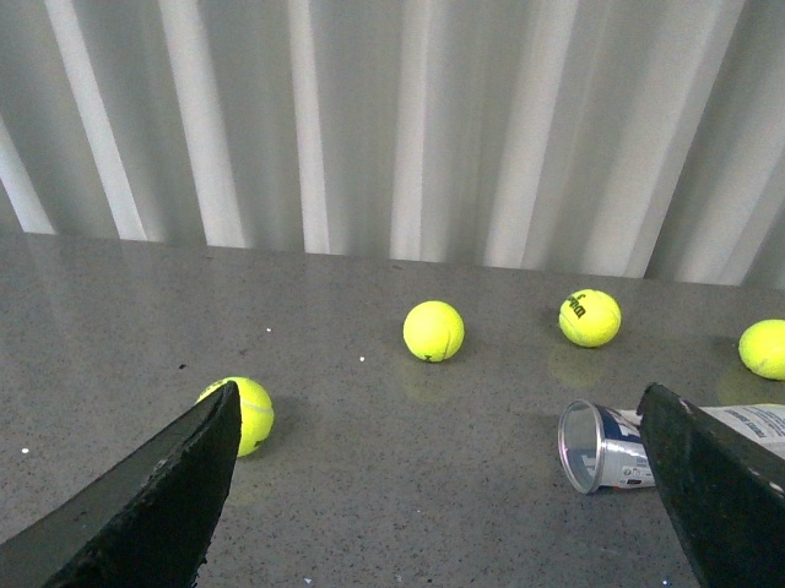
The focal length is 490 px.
**Would the gripper still be short of the can at (601,446) after advancing 10 inches in the direction it points? Answer yes or no.**
No.

**Is the can at (601,446) leftward or rightward of the gripper?**
right

**Does the hand have to go higher or lower in its camera image to point at the can at (601,446)?**
down

